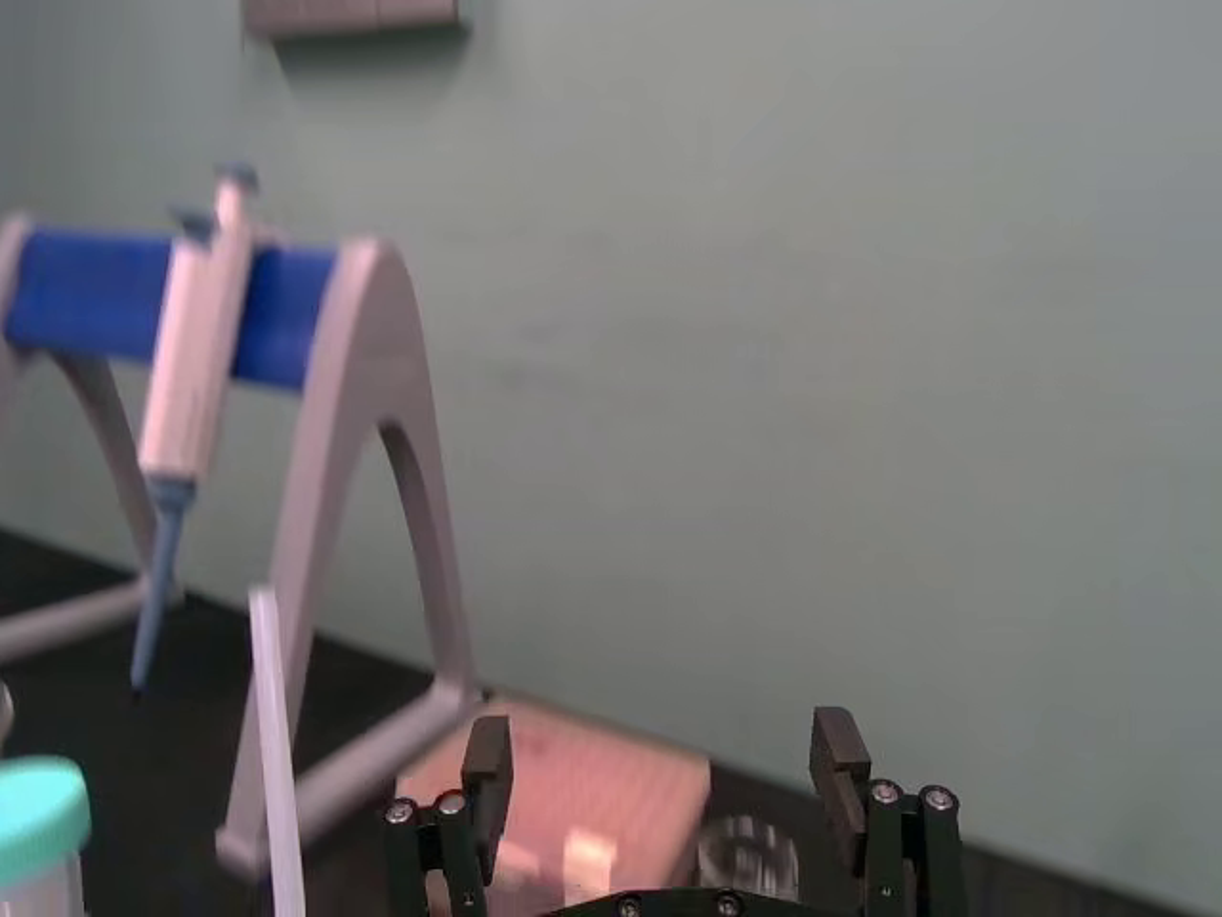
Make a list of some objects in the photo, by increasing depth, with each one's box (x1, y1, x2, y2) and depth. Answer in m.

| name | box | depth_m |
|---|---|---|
| pink box | [397, 699, 710, 917] | 0.312 |
| pipette stand | [218, 241, 479, 877] | 0.335 |
| pipette stand | [0, 218, 155, 663] | 0.485 |

